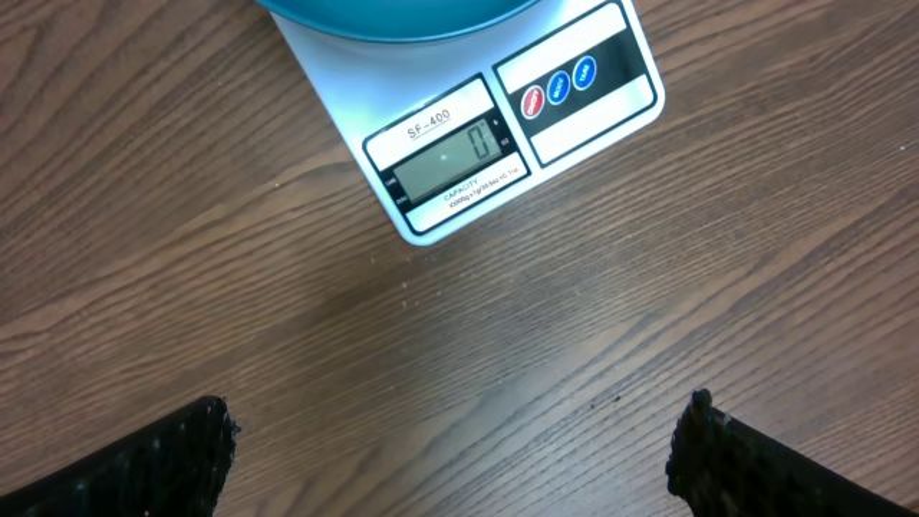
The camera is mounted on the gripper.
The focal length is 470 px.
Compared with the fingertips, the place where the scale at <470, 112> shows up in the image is higher.
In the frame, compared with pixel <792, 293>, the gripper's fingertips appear lower.
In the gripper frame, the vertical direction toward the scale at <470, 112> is up.
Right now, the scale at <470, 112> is 169 millimetres from the gripper tips.
